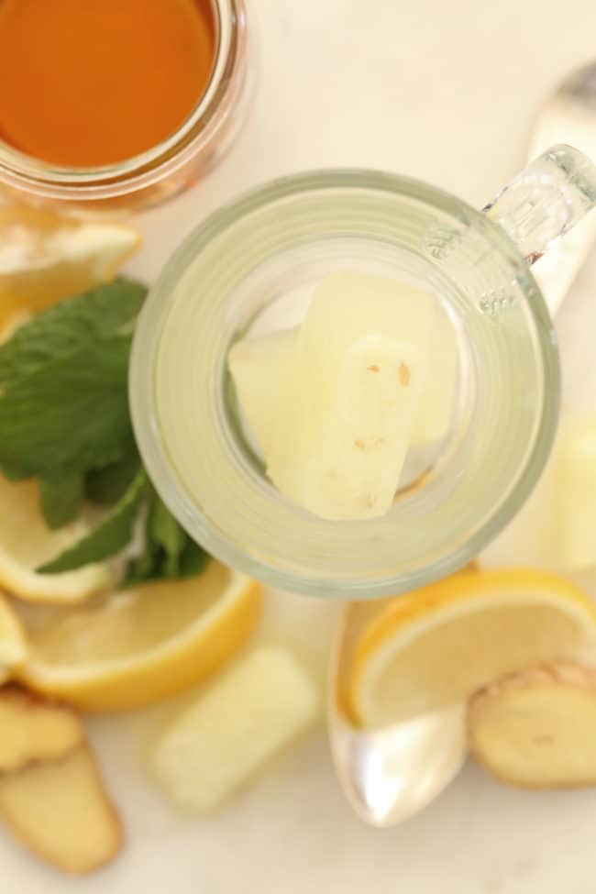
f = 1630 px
Q1. How far does the camera sit from the silver spoon at pixel (391, 749) in centimeters?
A1. The camera is 37.3 centimeters from the silver spoon at pixel (391, 749).

Q2. How far does the camera sit from the lemon slice at pixel (141, 640) in centimeters?
A2. The camera is 36.8 centimeters from the lemon slice at pixel (141, 640).

Q3. How far does the camera sit from the glass jar rim at pixel (151, 348) in centimeters?
A3. The camera is 31.5 centimeters from the glass jar rim at pixel (151, 348).

Q4. Between the lemon slice at pixel (141, 640) and the glass jar rim at pixel (151, 348), how far is it in centimeters?
A4. 8.2 centimeters

